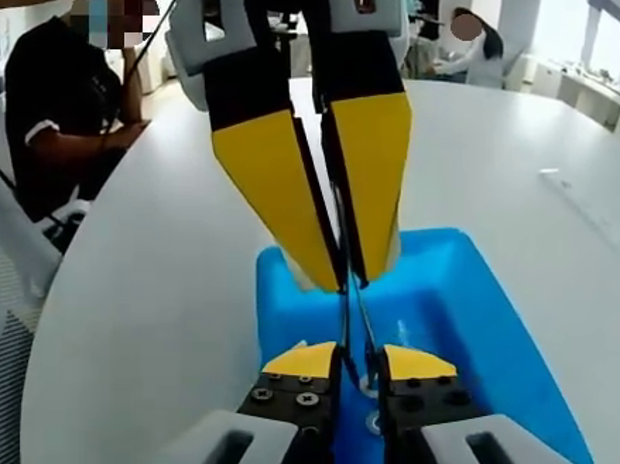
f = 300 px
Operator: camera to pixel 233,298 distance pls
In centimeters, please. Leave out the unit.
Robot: 19.8
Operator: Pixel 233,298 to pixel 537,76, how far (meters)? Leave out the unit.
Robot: 3.399
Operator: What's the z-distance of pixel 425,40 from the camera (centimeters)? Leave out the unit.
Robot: 176.8
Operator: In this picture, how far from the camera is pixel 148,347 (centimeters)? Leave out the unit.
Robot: 16.7
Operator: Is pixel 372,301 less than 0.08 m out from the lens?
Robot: No
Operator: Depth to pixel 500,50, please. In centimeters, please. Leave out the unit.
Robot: 142.5
